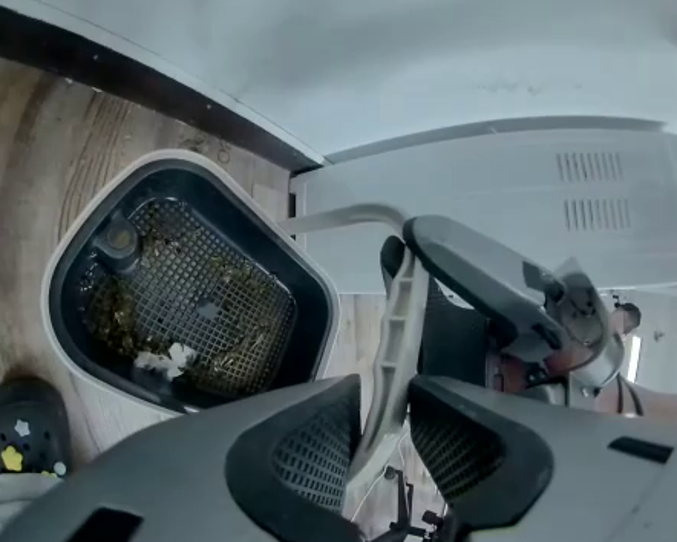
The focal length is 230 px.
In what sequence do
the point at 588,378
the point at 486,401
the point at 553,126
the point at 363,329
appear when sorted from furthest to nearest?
the point at 363,329, the point at 553,126, the point at 588,378, the point at 486,401

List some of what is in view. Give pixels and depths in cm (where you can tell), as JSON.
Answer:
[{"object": "container", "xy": [62, 293]}, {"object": "thin white bail handle", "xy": [395, 313], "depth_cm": 10.3}]

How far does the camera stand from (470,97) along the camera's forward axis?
9.94 inches

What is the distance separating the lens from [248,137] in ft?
1.214

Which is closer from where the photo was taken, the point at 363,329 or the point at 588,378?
the point at 588,378

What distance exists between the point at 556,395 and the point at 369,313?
76.1cm

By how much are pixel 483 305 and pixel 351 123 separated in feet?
1.222

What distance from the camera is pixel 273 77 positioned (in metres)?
0.251

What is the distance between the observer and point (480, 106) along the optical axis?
0.267m

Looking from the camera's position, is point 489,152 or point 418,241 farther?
point 489,152

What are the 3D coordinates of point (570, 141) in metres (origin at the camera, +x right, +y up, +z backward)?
(0.355, 0.211, -0.222)

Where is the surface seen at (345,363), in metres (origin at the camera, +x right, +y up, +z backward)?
(0.016, -0.289, -0.697)

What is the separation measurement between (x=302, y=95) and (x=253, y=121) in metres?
0.094

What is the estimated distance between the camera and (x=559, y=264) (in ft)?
0.814

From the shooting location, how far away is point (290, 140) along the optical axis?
397mm

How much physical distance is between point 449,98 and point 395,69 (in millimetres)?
98

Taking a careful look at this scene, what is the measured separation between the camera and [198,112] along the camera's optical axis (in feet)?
0.960

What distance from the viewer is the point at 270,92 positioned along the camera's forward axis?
28.0cm
